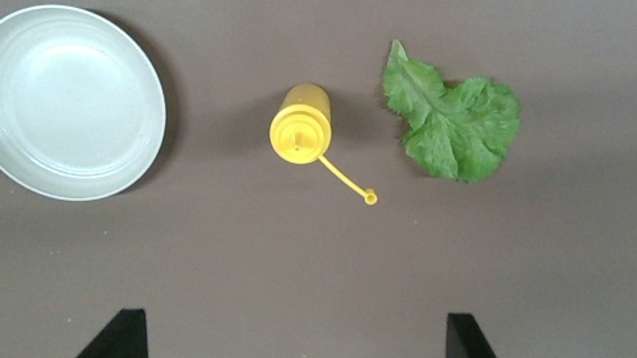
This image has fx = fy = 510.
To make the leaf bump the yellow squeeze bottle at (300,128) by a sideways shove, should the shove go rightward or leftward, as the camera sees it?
leftward
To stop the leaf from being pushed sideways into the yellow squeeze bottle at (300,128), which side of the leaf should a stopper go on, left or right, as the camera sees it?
left
